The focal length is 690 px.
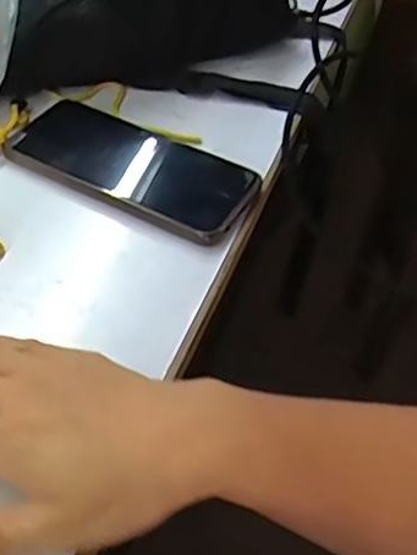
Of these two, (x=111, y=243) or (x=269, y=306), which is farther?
(x=269, y=306)

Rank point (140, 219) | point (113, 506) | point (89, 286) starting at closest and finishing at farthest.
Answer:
1. point (113, 506)
2. point (89, 286)
3. point (140, 219)

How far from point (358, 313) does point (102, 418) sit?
124.2 centimetres

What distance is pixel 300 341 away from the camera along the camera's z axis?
150.9 cm

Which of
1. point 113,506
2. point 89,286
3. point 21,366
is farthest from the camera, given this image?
point 89,286

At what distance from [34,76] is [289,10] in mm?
222

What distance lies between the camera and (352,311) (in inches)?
57.55

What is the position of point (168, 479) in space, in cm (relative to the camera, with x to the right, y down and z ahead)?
(-1.6, 7.7, 26.9)

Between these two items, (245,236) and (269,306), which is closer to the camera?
(245,236)

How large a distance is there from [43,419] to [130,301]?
0.367ft

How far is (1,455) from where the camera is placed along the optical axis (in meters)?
0.268

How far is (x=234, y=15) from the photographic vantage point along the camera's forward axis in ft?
1.794

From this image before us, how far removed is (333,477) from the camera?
29.7 cm

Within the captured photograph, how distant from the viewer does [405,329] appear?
57.58 inches

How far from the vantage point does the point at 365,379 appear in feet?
5.019

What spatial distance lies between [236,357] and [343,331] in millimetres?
232

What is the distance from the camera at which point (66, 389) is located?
0.285 meters

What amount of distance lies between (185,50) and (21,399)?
35.5 cm

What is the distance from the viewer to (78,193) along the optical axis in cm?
42.8

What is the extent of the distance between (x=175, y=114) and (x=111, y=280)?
18.8 centimetres

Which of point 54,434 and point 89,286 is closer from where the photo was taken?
point 54,434

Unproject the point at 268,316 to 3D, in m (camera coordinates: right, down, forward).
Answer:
(0.125, 0.079, 1.482)

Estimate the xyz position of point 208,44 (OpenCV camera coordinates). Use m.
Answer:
(0.000, -0.191, 0.549)
